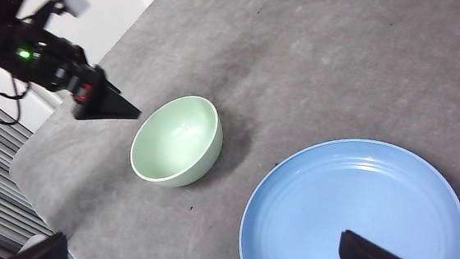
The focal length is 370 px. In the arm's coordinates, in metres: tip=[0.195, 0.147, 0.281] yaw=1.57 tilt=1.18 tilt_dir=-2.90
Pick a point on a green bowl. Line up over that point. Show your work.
Green bowl: at (178, 141)
Where the gripper would land: below the picture
Error right in the picture ≈ -0.173 m
Error up in the picture ≈ 0.324 m
Picture right, in the arm's axes = (cos(yaw), sin(yaw)) = (cos(1.57), sin(1.57)) = (0.001, 1.000)
Picture up, in the arm's axes = (-sin(yaw), cos(yaw)) = (-1.000, 0.001)
Move = error right × picture right + error up × picture up = -0.173 × (0.001, 1.000) + 0.324 × (-1.000, 0.001) = (-0.324, -0.173) m
New position = tip + move = (0.195, 0.147) + (-0.324, -0.173) = (-0.129, -0.026) m
Distance to move = √((-0.324)² + (-0.173)²) = 0.367 m
Lined up to begin with (within 0.02 m)? 0.367 ≥ 0.02, so no
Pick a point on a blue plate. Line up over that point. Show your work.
Blue plate: at (320, 221)
Where the gripper would land: below the picture
Error right in the picture ≈ -0.002 m
Error up in the picture ≈ 0.141 m
Picture right, in the arm's axes = (cos(yaw), sin(yaw)) = (cos(1.57), sin(1.57)) = (0.001, 1.000)
Picture up, in the arm's axes = (-sin(yaw), cos(yaw)) = (-1.000, 0.001)
Move = error right × picture right + error up × picture up = -0.002 × (0.001, 1.000) + 0.141 × (-1.000, 0.001) = (-0.141, -0.002) m
New position = tip + move = (0.195, 0.147) + (-0.141, -0.002) = (0.054, 0.145) m
Distance to move = √((-0.141)² + (-0.002)²) = 0.141 m
Lined up to begin with (within 0.02 m)? 0.141 ≥ 0.02, so no
